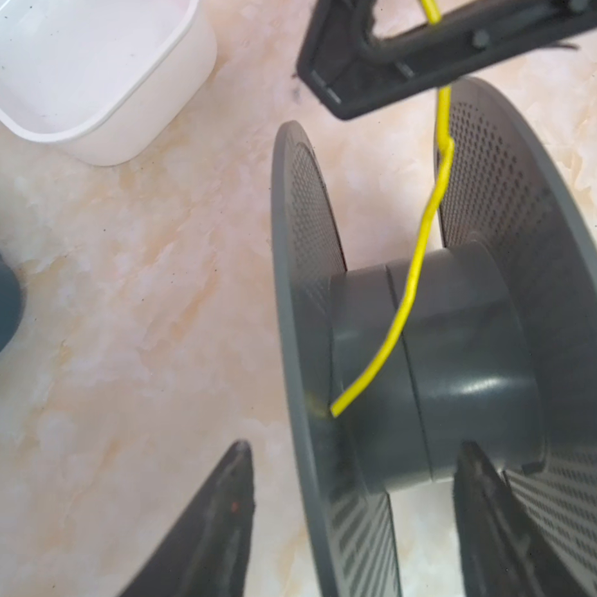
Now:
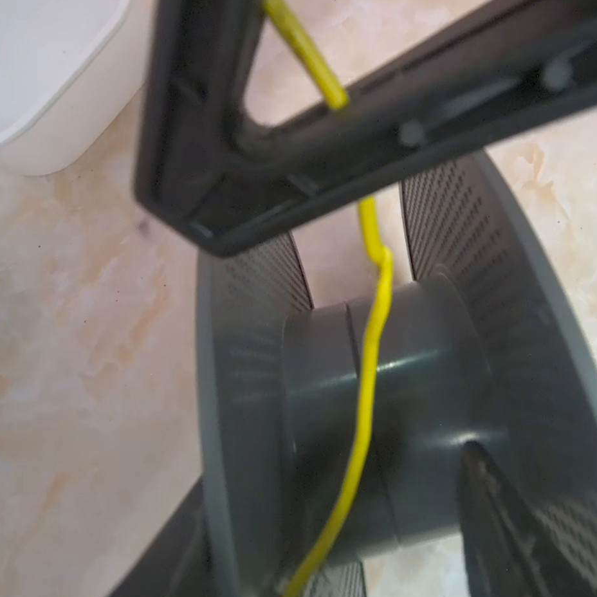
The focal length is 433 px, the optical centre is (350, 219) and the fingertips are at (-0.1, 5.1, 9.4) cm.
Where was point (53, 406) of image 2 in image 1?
[112, 375]
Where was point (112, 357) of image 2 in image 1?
[166, 334]
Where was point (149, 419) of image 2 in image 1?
[197, 392]
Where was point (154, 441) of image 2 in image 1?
[200, 413]
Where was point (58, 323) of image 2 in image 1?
[119, 301]
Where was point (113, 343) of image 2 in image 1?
[167, 321]
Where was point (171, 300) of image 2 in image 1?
[221, 283]
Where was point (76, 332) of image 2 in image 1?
[134, 310]
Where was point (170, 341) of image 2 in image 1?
[219, 321]
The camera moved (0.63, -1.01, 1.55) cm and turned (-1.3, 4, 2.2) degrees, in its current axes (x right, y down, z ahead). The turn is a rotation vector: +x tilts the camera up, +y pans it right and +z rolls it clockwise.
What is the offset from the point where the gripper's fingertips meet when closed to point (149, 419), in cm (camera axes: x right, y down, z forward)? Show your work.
In image 1: (197, 392)
Lens distortion: small
With the camera's turn undone = (197, 392) rotated by (1.3, -4, -2.2) degrees = (170, 392)
Disparity in y = 392 - 419 = -27 px
Pixels from centre = 392 - 219 = 173 px
Depth = (focal length × move down - pixels from centre × move ahead) / disparity = (433 × (-1.01) - 173 × 1.55) / (-27) = (-437.33 - 268.15) / (-27) = -705.48 / (-27) = 26.1 cm
Right of the camera ≈ -12.1 cm
Down from the camera ≈ 11.3 cm
From the fingertips = (right, down, depth) - fingertips = (-12.1, 11.3, 26.1) - (-0.1, 5.1, 9.4) = (-12.0, 6.2, 16.7) cm
Would closing now pinch that exact spot? no
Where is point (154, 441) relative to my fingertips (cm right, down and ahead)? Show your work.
In image 1: (200, 413)
Lens distortion: small
With the camera's turn undone = (200, 413) rotated by (1.3, -4, -2.2) degrees = (175, 413)
Disparity in y = 413 - 441 = -28 px
Pixels from centre = 413 - 219 = 194 px
Depth = (focal length × move down - pixels from centre × move ahead) / disparity = (433 × (-1.01) - 194 × 1.55) / (-28) = (-437.33 - 300.7) / (-28) = -738.03 / (-28) = 26.4 cm
Right of the camera ≈ -11.9 cm
Down from the camera ≈ 12.7 cm
From the fingertips = (right, down, depth) - fingertips = (-11.9, 12.7, 26.4) - (-0.1, 5.1, 9.4) = (-11.8, 7.6, 17.0) cm
Would closing now pinch that exact spot? no
